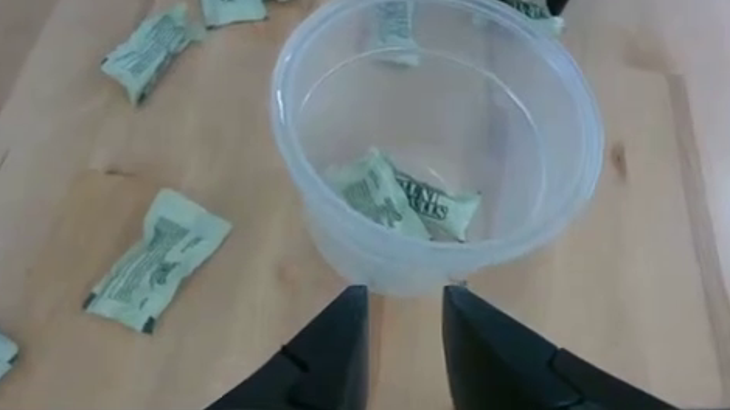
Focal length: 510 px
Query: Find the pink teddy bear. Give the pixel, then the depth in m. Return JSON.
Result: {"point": null, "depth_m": null}
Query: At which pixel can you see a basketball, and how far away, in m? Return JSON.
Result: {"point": null, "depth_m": null}
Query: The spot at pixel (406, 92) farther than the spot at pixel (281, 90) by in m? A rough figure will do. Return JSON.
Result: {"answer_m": 0.06}
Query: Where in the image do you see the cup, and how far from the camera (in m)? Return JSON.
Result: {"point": [435, 128], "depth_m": 0.23}
